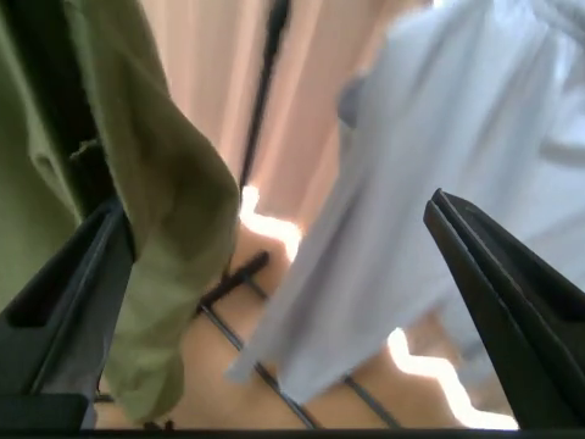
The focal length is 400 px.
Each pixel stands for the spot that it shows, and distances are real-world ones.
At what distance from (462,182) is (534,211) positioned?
0.097 meters

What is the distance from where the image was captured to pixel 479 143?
36.0 centimetres

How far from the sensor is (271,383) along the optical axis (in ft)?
3.264

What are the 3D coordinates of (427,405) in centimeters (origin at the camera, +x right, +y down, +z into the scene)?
(34.5, 48.0, 104.5)

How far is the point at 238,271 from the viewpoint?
1194 millimetres

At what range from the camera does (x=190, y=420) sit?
91.6cm

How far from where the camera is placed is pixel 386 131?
0.377m

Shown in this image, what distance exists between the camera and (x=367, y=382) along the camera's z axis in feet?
3.441

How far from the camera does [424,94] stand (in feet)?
1.129

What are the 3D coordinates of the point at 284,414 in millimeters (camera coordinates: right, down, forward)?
(-20, 479, 970)

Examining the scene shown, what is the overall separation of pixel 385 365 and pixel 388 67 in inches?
36.43

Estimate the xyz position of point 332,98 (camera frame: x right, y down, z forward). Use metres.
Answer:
(0.079, -0.245, 0.809)

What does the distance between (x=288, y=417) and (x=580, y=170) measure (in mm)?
829

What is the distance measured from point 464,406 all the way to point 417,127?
3.144ft

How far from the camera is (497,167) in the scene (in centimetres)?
37.9

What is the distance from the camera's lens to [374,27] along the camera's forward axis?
2.188ft
